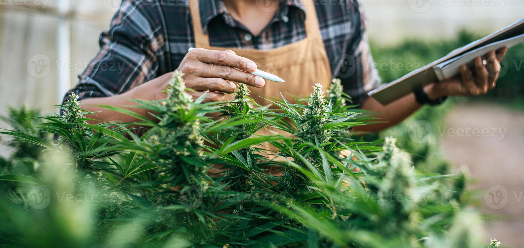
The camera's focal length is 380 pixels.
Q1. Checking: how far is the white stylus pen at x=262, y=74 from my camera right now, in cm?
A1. 61 cm

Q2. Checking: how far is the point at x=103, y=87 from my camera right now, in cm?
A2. 86 cm

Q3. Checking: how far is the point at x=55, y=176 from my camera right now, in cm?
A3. 31 cm

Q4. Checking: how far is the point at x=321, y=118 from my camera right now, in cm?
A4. 46 cm

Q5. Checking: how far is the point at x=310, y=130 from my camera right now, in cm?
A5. 46 cm

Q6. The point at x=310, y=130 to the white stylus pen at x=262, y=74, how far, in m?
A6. 0.18 m

